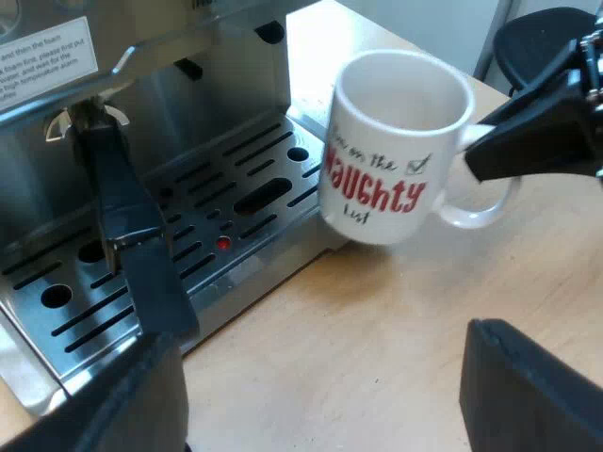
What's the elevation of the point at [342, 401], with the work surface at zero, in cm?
0.0 centimetres

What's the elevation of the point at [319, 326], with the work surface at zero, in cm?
0.0 centimetres

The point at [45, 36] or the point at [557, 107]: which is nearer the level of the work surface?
the point at [557, 107]

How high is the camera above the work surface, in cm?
37.7 centimetres

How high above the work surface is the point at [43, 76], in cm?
24.2 centimetres

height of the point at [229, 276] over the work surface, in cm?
5.3 centimetres

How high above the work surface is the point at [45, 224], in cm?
6.3 centimetres

